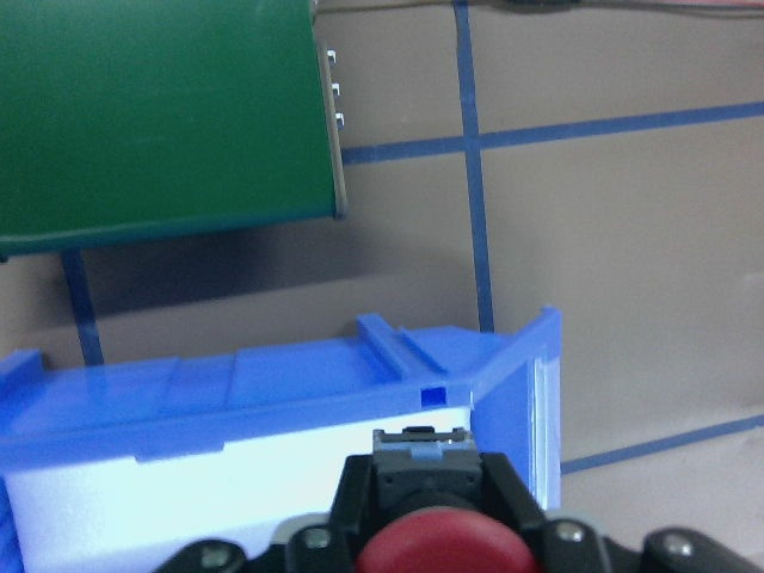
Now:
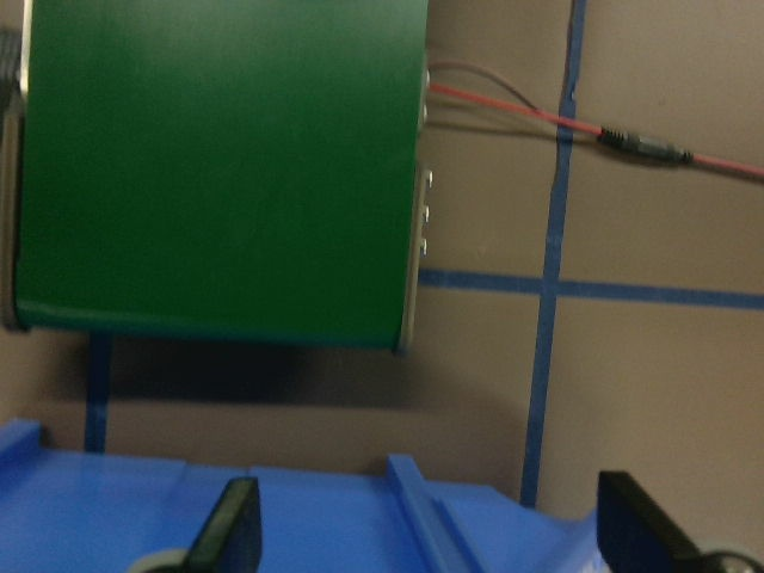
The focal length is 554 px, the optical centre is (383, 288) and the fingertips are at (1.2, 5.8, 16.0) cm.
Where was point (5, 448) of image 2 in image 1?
[8, 372]
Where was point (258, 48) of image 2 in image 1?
out of view
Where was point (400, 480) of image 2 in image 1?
[367, 328]
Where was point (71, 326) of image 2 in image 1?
[43, 250]
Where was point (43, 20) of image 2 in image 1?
out of view
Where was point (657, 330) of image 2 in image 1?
[575, 163]
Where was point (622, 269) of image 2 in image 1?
[535, 113]
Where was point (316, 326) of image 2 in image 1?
[259, 208]
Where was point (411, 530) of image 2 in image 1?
[382, 362]
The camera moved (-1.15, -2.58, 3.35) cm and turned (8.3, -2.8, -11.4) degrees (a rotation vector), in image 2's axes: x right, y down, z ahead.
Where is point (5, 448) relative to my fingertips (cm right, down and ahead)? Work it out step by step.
Same point in image 1: (8, 372)
Lens distortion: small
With the camera's turn undone = (8, 372) rotated by (-8.3, 2.8, 11.4) degrees = (21, 378)
Parallax in y = 378 - 448 = -70 px
Pixels from centre = 378 - 288 = 90 px
Depth = (focal length * move down - pixels from centre * move ahead) / parallax = (554 * (-2.58) - 90 * 3.35) / (-70) = (-1429.32 - 301.5) / (-70) = -1730.82 / (-70) = 24.7 cm
Right of the camera ~ -17.0 cm
Down from the camera ~ 7.2 cm
From the fingertips = (right, down, depth) - fingertips = (-17.0, 7.2, 24.7) - (1.2, 5.8, 16.0) = (-18.2, 1.4, 8.7) cm
If I closed now, would that point be between the fingertips? no
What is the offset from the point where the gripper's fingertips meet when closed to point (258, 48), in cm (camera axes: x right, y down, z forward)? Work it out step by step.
Same point in image 1: out of view, so can't triangulate
Depth ~ 21.3 cm
Right of the camera = (x - centre x) * depth / focal length = (258 - 383) * 21.3 / 554 = -4.8 cm
Down from the camera = (y - centre y) * depth / focal length = (48 - 288) * 21.3 / 554 = -9.2 cm
From the fingertips = (right, down, depth) - fingertips = (-4.8, -9.2, 21.3) - (1.2, 5.8, 16.0) = (-6.0, -15.0, 5.3) cm
If I closed now, would that point be between the fingertips? no
